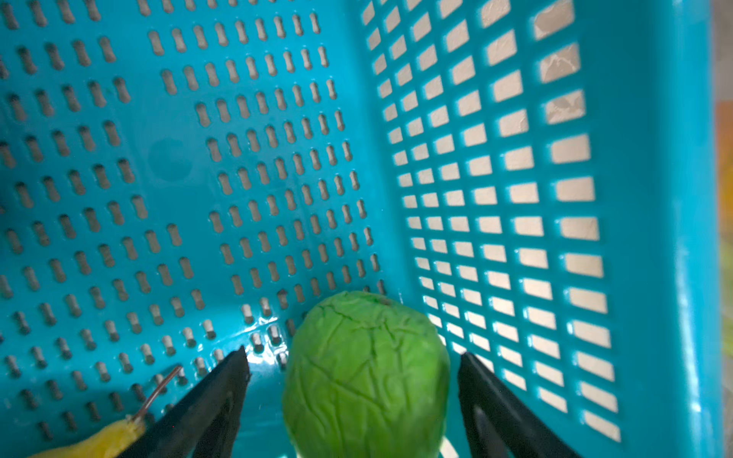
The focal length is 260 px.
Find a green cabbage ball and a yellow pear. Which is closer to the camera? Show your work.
Green cabbage ball: pixel (365, 376), depth ≈ 8.3 cm
Yellow pear: pixel (104, 436), depth ≈ 10.4 cm
Depths: 8.3 < 10.4
Closer: green cabbage ball
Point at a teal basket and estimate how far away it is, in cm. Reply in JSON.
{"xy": [642, 199], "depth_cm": 6.2}
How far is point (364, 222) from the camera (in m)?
0.145
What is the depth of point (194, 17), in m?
0.115
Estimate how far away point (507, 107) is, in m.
0.081
